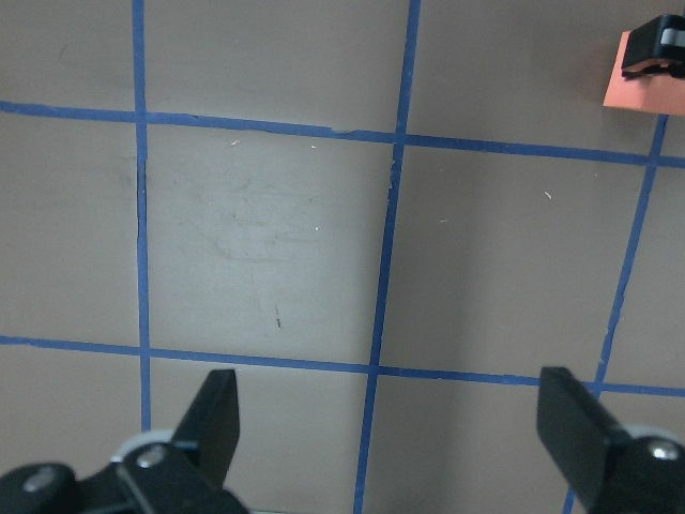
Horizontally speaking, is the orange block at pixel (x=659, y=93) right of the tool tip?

yep

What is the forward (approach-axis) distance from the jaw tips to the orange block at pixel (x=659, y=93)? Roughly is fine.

approx. 28 centimeters

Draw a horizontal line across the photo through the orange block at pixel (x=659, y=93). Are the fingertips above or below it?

below

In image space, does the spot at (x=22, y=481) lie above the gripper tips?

nope

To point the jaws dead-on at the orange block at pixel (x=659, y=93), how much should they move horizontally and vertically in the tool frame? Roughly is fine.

right by 23 centimeters and up by 12 centimeters

